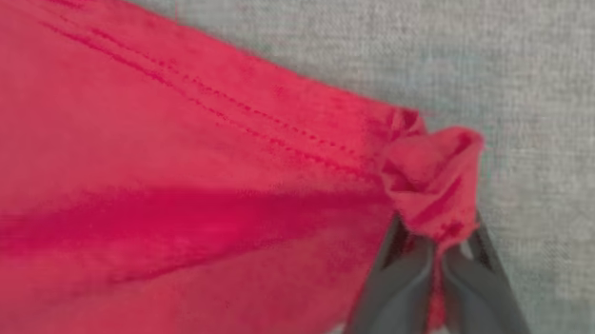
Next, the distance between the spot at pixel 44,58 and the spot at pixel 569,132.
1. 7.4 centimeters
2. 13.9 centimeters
2

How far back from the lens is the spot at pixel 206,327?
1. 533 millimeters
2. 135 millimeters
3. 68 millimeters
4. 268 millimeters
2

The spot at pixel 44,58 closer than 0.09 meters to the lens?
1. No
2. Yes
1

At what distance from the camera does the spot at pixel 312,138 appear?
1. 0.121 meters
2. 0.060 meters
1

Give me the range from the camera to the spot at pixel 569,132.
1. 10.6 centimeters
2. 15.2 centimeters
1

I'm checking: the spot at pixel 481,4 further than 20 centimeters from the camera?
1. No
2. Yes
1

